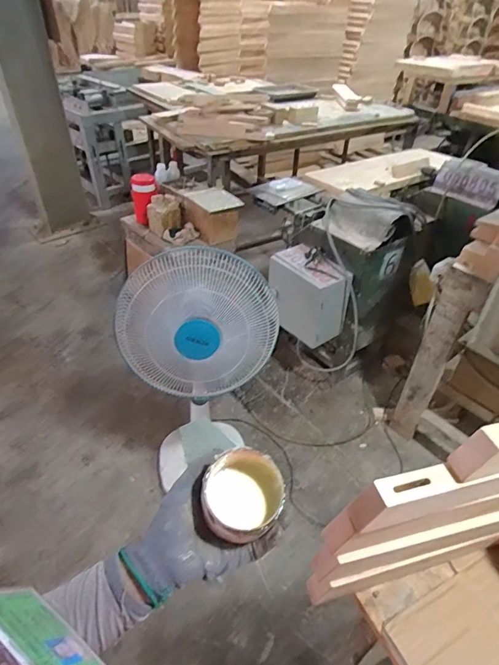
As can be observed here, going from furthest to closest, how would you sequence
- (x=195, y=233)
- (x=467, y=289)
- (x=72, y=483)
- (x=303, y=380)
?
(x=303, y=380)
(x=195, y=233)
(x=72, y=483)
(x=467, y=289)

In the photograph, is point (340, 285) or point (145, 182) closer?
point (340, 285)

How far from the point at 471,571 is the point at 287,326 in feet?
4.09

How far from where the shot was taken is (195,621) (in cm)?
126.0

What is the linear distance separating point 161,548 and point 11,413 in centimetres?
181.2

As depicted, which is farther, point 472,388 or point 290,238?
point 290,238

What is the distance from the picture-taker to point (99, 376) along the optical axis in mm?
2065

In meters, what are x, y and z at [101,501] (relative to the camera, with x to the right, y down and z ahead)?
(-0.557, 0.638, 1.563)

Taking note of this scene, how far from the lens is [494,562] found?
25.34 inches

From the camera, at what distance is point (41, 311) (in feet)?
8.31

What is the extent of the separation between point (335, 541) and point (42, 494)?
1438 mm

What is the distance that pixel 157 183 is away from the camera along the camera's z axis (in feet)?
6.76

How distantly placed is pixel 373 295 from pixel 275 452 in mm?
782

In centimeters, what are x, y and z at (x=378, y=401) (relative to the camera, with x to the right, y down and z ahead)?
(62.4, 33.2, 200.8)

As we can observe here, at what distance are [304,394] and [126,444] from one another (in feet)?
2.73

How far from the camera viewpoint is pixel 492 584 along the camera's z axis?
620 mm

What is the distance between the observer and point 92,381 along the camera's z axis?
6.627 ft

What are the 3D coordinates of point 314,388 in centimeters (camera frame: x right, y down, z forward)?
(31.5, 27.1, 201.6)

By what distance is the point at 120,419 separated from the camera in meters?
1.88

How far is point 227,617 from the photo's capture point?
1275mm

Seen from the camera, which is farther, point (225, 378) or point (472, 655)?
point (225, 378)

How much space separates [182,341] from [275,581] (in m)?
0.86

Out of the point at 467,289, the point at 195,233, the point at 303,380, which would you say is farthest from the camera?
the point at 303,380
